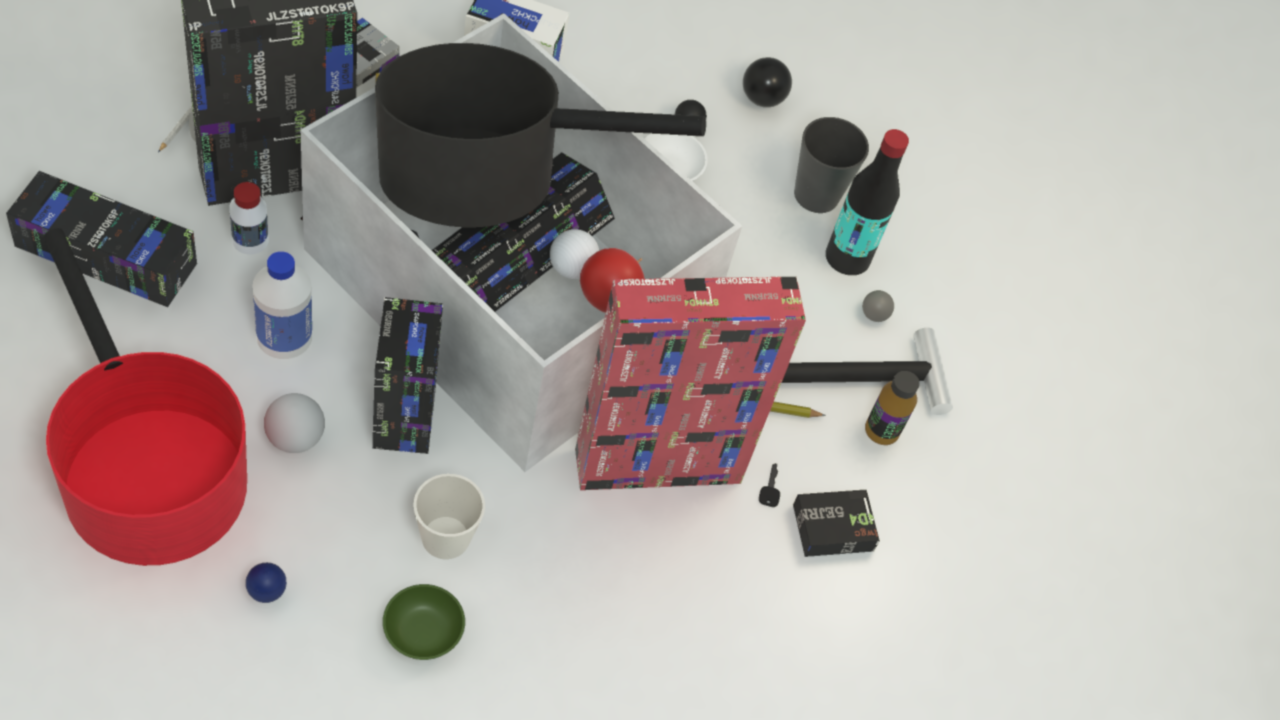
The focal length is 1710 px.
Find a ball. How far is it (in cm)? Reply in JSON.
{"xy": [294, 423], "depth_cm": 187.0}
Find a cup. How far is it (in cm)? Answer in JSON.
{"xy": [828, 162], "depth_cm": 223.0}
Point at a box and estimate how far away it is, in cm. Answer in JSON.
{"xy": [836, 523], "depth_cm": 194.1}
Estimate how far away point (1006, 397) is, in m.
2.11
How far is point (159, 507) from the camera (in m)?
1.86
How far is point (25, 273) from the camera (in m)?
2.00
